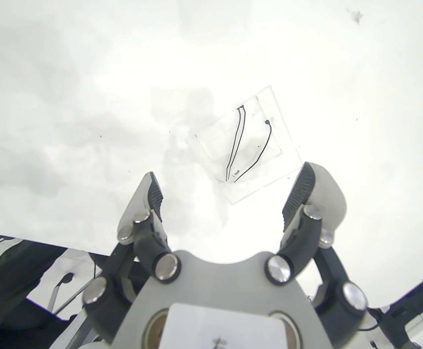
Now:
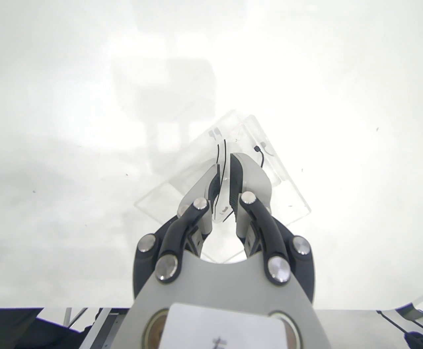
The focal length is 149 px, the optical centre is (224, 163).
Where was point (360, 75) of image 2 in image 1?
[344, 75]
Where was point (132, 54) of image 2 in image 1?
[193, 44]
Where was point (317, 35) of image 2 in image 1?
[315, 45]
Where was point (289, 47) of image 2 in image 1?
[296, 51]
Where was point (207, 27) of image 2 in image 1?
[244, 32]
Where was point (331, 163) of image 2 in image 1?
[322, 142]
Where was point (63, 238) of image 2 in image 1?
[108, 180]
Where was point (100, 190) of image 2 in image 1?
[147, 141]
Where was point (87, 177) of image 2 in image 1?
[141, 129]
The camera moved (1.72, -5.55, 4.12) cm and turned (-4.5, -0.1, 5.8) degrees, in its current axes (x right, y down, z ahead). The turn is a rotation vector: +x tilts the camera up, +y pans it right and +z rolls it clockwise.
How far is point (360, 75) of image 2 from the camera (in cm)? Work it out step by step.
In image 1: (344, 75)
Lens distortion: small
With the camera's turn undone = (344, 75) rotated by (4.5, 0.1, -5.8) degrees = (340, 46)
Parallax in y = 46 - 75 = -29 px
Pixels from centre = 46 - 163 = -117 px
Depth = (focal length * move down - pixels from centre * move ahead) / parallax = (149 * (-5.55) - (-117) * 4.12) / (-29) = (-826.95 - (-482.04)) / (-29) = -344.91 / (-29) = 11.9 cm
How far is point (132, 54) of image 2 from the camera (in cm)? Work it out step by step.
In image 1: (193, 44)
Lens distortion: small
With the camera's turn undone = (193, 44) rotated by (4.5, 0.1, -5.8) degrees = (178, 28)
Parallax in x = 178 - 132 = 46 px
Pixels from centre = 178 - 224 = -46 px
Depth = (focal length * move right - pixels from centre * move ahead) / parallax = (149 * 1.72 - (-46) * 4.12) / 46 = (256.28 - (-189.52)) / 46 = 445.8 / 46 = 9.7 cm
